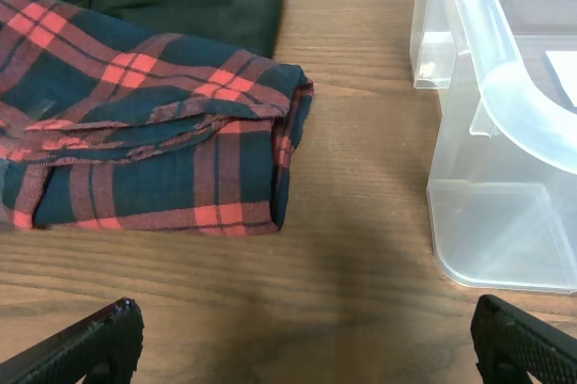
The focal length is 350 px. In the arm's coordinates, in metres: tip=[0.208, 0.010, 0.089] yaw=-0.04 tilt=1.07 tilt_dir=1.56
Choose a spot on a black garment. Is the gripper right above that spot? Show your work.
Black garment: pixel (234, 21)
Going straight down, the gripper lands at: (307, 370)
Error right in the image ≈ -0.058 m
Error up in the image ≈ 0.257 m
Image right, in the arm's axes = (cos(yaw), sin(yaw)) = (cos(-0.04), sin(-0.04)) = (0.999, -0.040)
Image up, in the arm's axes = (-sin(yaw), cos(yaw)) = (0.040, 0.999)
Move = error right × image right + error up × image up = -0.058 × (0.999, -0.040) + 0.257 × (0.040, 0.999) = (-0.048, 0.259) m
Goal = tip + move = (0.208, 0.010) + (-0.048, 0.259) = (0.160, 0.269) m
Length of the move = √((-0.048)² + 0.259²) = 0.263 m
Lined up (within 0.02 m)? 0.263 ≥ 0.02, so no
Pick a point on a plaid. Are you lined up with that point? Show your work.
Plaid: pixel (129, 126)
Going straight down, the gripper lands at: (307, 370)
Error right in the image ≈ -0.109 m
Error up in the image ≈ 0.131 m
Image right, in the arm's axes = (cos(yaw), sin(yaw)) = (cos(-0.04), sin(-0.04)) = (0.999, -0.040)
Image up, in the arm's axes = (-sin(yaw), cos(yaw)) = (0.040, 0.999)
Move = error right × image right + error up × image up = -0.109 × (0.999, -0.040) + 0.131 × (0.040, 0.999) = (-0.104, 0.135) m
Goal = tip + move = (0.208, 0.010) + (-0.104, 0.135) = (0.104, 0.145) m
Length of the move = √((-0.104)² + 0.135²) = 0.170 m
Lined up (within 0.02 m)? 0.170 ≥ 0.02, so no
